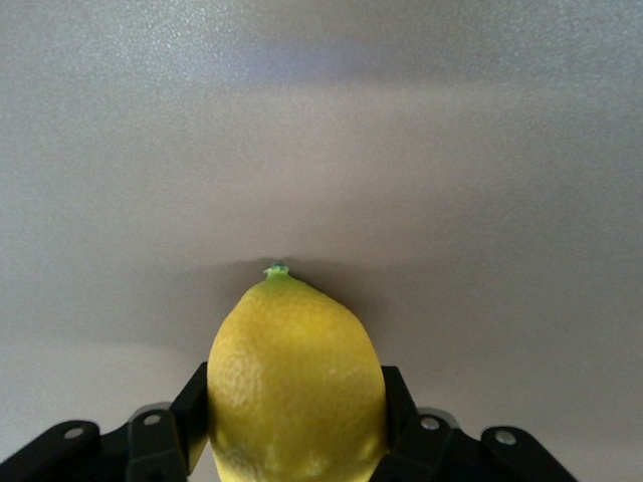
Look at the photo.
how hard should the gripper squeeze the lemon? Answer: firmly but gently, without crushing it
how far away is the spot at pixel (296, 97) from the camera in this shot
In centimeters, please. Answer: 12.6 centimeters
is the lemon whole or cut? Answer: it's whole
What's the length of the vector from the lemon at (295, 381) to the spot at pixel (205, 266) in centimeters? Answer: 6.9 centimeters
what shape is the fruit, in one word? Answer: oval
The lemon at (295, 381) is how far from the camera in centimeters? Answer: 11.1 centimeters
